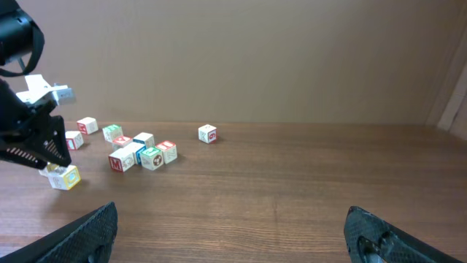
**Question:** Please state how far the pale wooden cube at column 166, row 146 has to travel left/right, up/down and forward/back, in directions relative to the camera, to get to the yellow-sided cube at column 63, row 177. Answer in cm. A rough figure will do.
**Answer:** left by 14cm, down by 4cm and back by 8cm

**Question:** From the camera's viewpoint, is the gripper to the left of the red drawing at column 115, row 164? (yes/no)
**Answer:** no

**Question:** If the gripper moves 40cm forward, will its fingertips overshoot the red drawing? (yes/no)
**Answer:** yes

